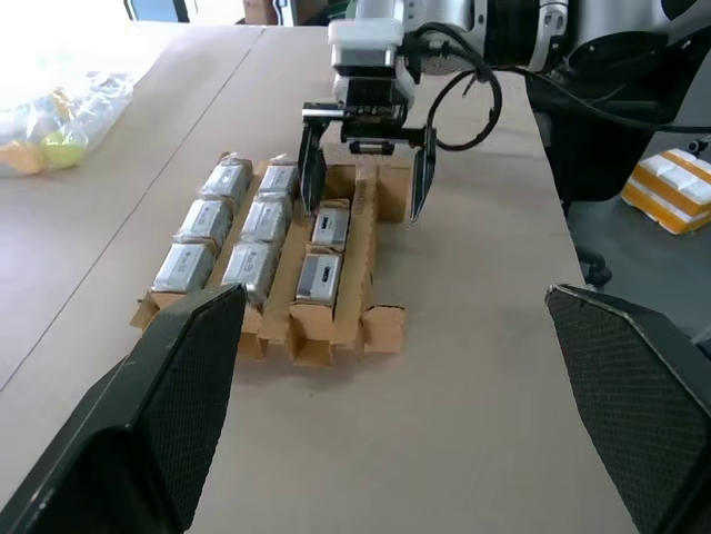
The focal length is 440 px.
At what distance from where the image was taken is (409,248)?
13.23 inches

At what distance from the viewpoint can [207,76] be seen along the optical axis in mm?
572

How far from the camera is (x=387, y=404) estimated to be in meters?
0.248

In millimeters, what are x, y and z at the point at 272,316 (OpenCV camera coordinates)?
(-50, 28, 266)

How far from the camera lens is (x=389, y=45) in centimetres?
25.8

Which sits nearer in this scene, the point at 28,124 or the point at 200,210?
the point at 200,210

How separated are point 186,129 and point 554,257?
399 mm

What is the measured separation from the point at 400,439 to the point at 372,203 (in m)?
0.167

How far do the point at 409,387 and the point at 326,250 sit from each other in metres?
0.101

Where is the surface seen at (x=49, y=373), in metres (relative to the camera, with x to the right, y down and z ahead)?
(-0.191, 0.064, 0.270)

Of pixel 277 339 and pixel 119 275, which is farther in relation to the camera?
pixel 119 275

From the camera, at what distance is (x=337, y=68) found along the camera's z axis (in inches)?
10.81

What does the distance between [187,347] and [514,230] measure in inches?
12.50

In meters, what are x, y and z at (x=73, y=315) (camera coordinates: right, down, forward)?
(-0.195, 0.032, 0.301)

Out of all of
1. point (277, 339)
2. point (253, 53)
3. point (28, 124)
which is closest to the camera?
point (277, 339)

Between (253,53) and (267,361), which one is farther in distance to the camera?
(253,53)

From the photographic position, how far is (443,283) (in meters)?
0.310

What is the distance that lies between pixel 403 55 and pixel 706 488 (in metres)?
0.296

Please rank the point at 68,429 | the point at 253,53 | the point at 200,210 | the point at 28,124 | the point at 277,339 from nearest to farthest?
1. the point at 68,429
2. the point at 277,339
3. the point at 200,210
4. the point at 28,124
5. the point at 253,53

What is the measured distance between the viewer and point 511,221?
352 mm

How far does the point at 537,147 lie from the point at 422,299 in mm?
229

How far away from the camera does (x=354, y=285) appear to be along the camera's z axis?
27.4cm

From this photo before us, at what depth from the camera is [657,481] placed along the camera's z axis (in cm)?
6.5
